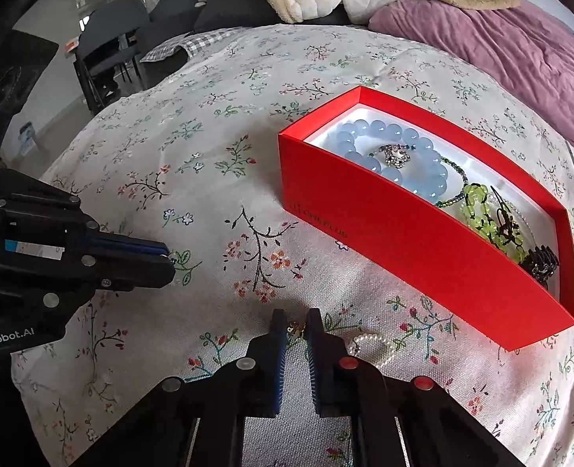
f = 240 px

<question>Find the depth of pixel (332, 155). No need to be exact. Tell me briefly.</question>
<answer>Estimated at 10 cm.</answer>
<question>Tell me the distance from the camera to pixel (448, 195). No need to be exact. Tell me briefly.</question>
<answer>Looks like 10 cm.</answer>
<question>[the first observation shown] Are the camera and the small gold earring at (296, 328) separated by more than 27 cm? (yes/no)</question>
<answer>no</answer>
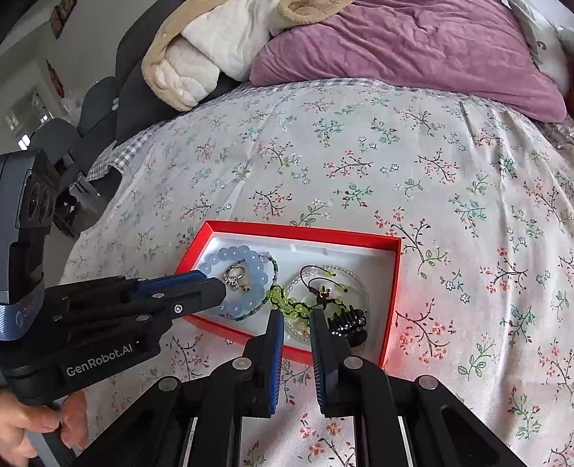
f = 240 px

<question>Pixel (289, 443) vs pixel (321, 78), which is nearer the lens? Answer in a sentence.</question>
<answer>I'd say pixel (289, 443).</answer>
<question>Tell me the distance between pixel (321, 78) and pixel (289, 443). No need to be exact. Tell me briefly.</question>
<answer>Around 64 cm, point to point.</answer>
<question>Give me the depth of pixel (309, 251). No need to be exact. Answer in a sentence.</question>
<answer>The camera is 20 cm from pixel (309, 251).</answer>
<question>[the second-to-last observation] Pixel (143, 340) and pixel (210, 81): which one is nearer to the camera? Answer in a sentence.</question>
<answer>Pixel (143, 340) is closest.</answer>
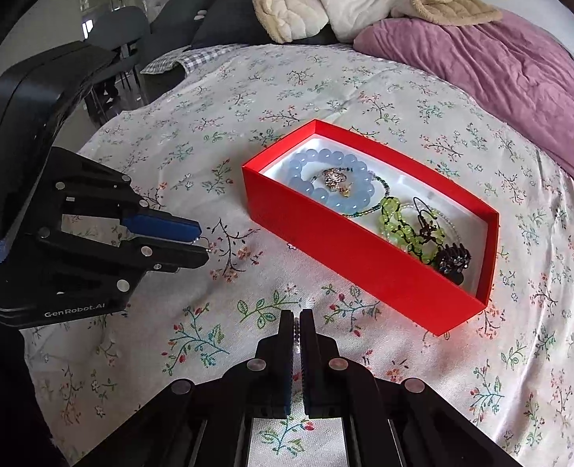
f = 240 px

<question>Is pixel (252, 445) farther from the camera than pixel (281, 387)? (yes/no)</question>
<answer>yes</answer>
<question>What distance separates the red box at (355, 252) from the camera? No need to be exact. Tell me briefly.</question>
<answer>Looks like 14 cm.</answer>
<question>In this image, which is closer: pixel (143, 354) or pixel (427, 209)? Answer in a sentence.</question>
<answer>Pretty sure it's pixel (143, 354).</answer>
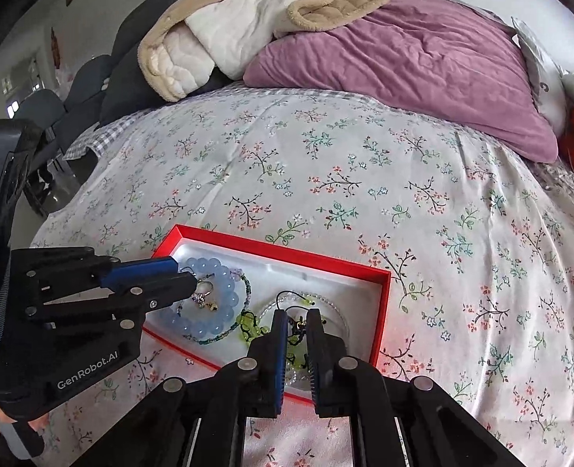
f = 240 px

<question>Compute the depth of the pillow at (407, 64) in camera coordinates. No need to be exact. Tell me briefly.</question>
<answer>Close to 39 cm.</answer>
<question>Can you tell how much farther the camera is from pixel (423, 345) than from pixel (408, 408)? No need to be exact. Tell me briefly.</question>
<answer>Roughly 10 cm.</answer>
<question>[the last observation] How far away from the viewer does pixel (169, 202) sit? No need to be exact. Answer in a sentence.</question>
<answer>That's 30 cm.</answer>
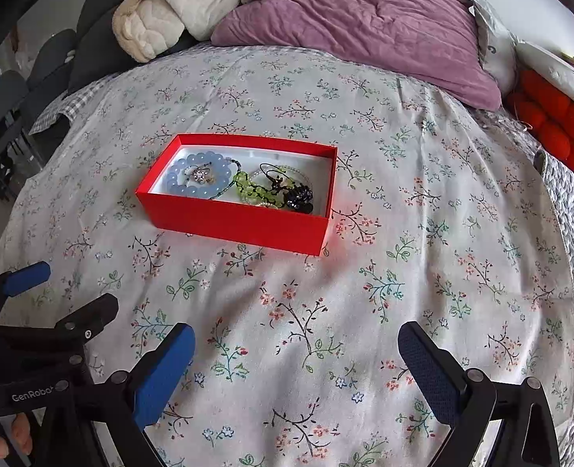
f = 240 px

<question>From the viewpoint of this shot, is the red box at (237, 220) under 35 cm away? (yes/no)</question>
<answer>yes</answer>
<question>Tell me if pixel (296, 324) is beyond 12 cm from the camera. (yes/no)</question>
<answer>yes</answer>
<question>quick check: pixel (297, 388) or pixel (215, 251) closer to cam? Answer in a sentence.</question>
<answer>The nearer one is pixel (297, 388).</answer>
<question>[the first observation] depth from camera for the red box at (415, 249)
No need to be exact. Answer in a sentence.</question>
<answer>That's 10 cm.</answer>
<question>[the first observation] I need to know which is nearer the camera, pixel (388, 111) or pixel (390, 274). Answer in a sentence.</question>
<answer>That's pixel (390, 274).</answer>
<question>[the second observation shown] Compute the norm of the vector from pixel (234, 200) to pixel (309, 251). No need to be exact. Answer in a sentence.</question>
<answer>It's about 16 cm.</answer>
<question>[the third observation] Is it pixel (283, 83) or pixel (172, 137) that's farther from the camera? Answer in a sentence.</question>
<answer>Pixel (283, 83) is further.</answer>
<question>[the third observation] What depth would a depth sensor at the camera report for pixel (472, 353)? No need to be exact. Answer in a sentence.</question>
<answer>The depth is 12 cm.</answer>
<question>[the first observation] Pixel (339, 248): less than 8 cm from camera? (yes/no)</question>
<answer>no</answer>
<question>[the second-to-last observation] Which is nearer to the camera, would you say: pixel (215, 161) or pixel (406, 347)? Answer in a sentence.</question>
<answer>It looks like pixel (406, 347) is nearer.</answer>
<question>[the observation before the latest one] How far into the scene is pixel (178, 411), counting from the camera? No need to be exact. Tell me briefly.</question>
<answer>Roughly 5 cm.</answer>
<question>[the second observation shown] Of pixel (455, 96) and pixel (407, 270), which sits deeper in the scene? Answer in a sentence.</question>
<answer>I think pixel (455, 96).</answer>
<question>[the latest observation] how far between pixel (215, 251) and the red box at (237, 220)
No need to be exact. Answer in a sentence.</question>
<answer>That's roughly 4 cm.</answer>
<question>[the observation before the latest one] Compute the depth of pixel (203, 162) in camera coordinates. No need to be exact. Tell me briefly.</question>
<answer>35 cm.</answer>
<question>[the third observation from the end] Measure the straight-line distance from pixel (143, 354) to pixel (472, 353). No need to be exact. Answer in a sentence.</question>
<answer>The distance is about 23 cm.</answer>
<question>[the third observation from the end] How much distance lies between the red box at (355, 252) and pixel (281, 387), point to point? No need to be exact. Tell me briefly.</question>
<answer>About 9 cm apart.</answer>
